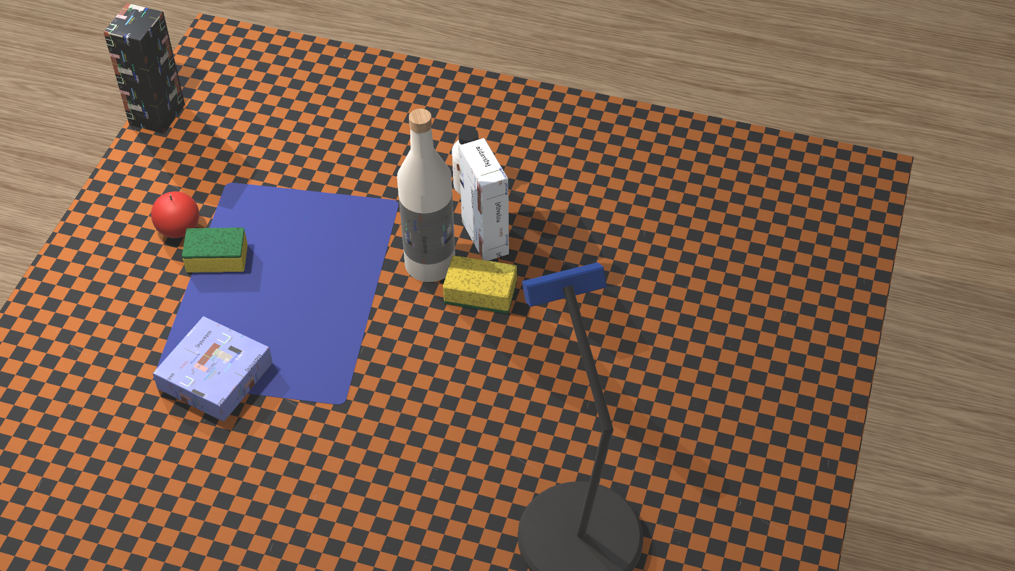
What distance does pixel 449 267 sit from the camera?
7.165 ft

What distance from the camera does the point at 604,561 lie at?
1.90m

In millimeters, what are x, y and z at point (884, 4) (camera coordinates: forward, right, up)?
(3832, 965, 718)

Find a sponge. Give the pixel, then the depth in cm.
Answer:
[480, 284], 216.2 cm

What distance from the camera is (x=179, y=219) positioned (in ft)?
7.32

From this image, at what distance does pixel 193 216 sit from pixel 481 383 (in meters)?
0.52

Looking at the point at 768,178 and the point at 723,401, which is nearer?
the point at 723,401

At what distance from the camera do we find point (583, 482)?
1.97 metres

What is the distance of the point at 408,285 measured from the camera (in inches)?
87.13

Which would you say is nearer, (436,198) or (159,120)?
(436,198)

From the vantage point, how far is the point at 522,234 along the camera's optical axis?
7.470ft

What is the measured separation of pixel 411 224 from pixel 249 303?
27.5 cm

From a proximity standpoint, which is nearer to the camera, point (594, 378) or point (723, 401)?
point (594, 378)

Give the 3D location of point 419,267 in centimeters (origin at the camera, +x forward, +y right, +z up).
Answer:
(219.5, -12.9, 2.7)

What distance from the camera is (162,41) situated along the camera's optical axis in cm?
233.4

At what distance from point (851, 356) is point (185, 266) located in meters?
0.98

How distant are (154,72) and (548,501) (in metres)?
0.94

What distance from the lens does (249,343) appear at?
82.54 inches
